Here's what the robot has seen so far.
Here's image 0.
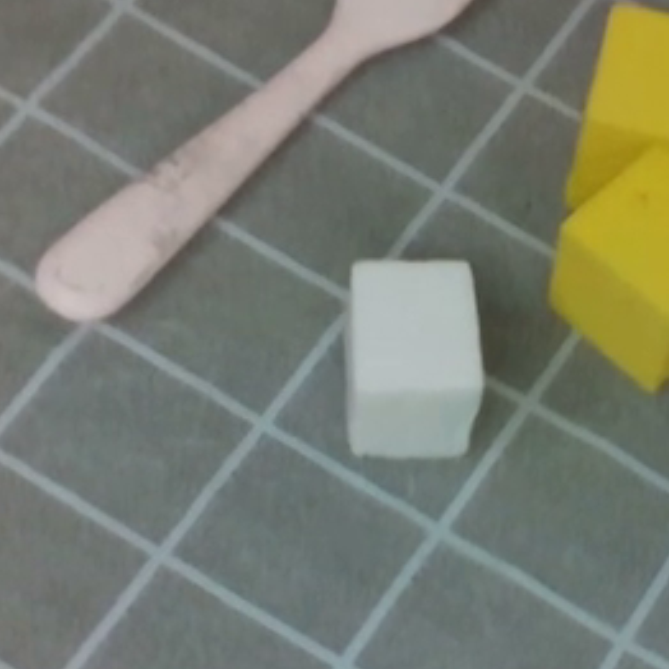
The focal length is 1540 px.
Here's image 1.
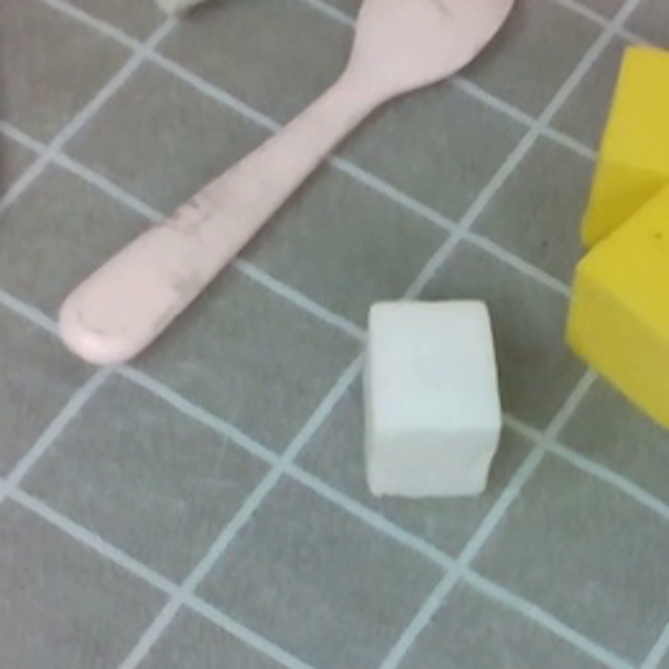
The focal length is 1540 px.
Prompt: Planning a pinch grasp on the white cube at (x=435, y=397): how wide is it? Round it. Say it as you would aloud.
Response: one inch

